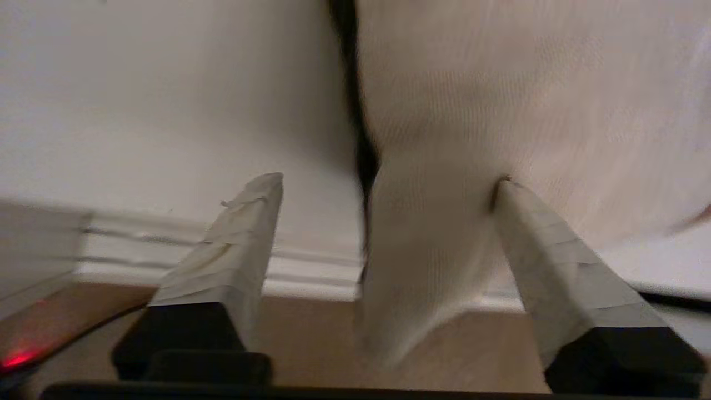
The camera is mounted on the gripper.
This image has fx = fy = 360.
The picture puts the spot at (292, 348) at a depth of 0.694 m.
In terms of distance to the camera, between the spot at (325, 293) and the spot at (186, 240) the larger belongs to the spot at (325, 293).
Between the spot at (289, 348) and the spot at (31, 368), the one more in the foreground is the spot at (31, 368).
